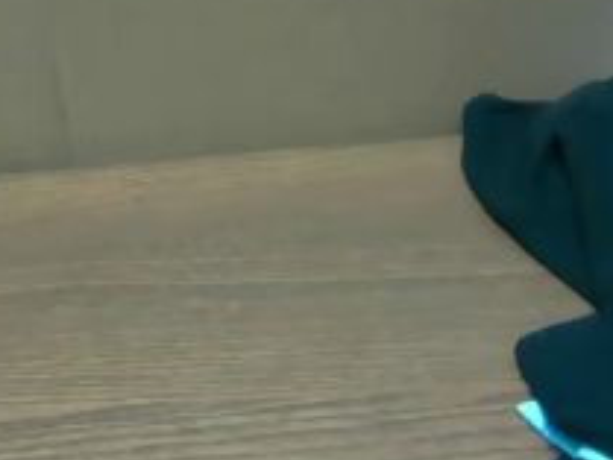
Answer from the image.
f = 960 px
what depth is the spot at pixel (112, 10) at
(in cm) 59.6cm
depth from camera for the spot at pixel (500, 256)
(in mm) 509mm
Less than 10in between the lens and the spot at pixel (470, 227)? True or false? false
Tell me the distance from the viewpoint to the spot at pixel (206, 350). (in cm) 44.3cm
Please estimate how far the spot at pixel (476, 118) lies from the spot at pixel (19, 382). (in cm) 32.7cm
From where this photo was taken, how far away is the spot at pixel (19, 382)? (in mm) 421mm
